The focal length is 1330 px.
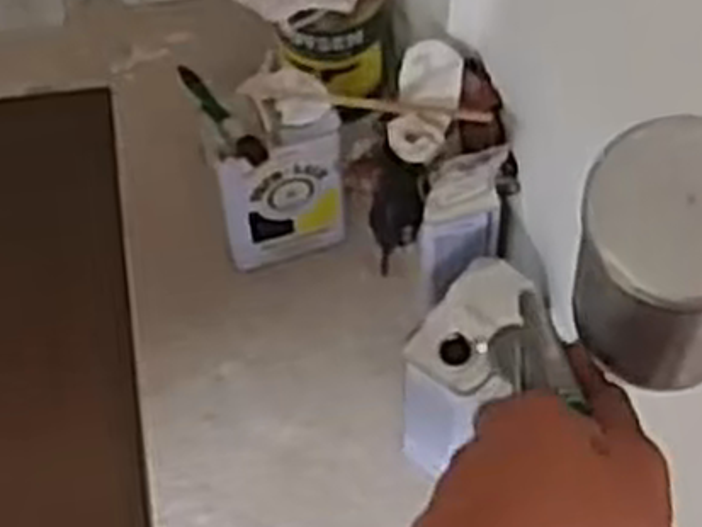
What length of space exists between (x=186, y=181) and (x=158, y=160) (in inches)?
2.21

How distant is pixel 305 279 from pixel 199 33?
43.7 cm

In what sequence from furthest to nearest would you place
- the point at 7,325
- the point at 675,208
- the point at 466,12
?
the point at 466,12 → the point at 7,325 → the point at 675,208

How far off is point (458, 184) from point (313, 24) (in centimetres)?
43.4

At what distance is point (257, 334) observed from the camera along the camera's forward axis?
1.997 metres

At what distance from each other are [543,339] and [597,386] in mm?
30

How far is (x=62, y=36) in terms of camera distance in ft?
7.158

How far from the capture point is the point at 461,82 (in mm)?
1697

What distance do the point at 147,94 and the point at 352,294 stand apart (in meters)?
0.502

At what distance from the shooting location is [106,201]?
1139mm

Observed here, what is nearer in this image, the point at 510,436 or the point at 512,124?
the point at 510,436

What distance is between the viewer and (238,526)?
1655 mm

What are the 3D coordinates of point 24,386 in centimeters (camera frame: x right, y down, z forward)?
(-25.2, 9.5, 104.1)

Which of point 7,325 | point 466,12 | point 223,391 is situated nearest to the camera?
point 7,325

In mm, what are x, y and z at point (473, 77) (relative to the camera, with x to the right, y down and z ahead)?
(158, -240, 1698)

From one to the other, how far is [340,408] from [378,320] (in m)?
0.210

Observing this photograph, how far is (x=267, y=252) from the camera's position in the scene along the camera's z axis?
1.870 meters

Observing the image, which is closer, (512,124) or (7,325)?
(7,325)

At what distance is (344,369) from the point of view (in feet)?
6.018

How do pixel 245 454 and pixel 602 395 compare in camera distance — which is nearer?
pixel 602 395

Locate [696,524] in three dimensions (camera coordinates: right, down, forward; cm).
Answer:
(30.6, 23.2, 116.9)

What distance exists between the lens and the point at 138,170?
2.194 m

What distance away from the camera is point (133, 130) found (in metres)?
2.194
